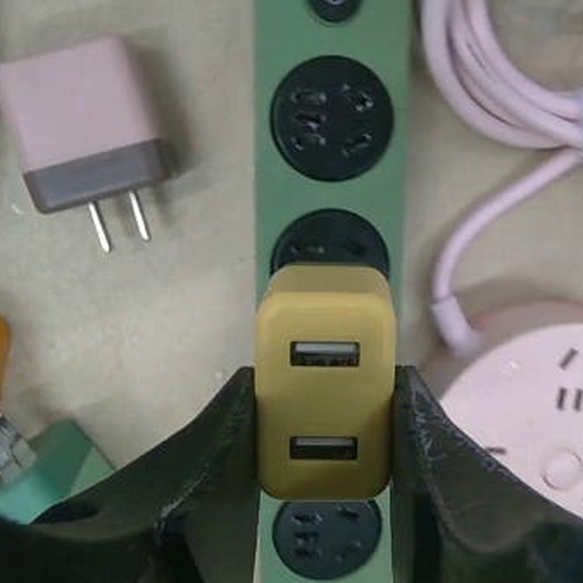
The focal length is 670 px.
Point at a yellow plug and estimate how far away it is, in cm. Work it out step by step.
Pixel: (323, 382)
Opposite edges: (256, 382), (394, 382)
Size in pixels = 394 - 256 = 138 px
Physical size ~ 2.5 cm
Depth = focal length * physical size / size in pixels = 670 * 2.5 / 138 = 12.1 cm
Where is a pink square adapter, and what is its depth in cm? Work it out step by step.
Pixel: (78, 111)
Opposite edges: (23, 167), (156, 124)
Size in pixels = sqrt((156 - 23)**2 + (167 - 124)**2) = 140 px
Physical size ~ 3.9 cm
Depth = focal length * physical size / size in pixels = 670 * 3.9 / 140 = 18.7 cm
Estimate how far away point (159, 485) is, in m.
0.082
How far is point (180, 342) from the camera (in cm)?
23.4
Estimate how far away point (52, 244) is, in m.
0.221
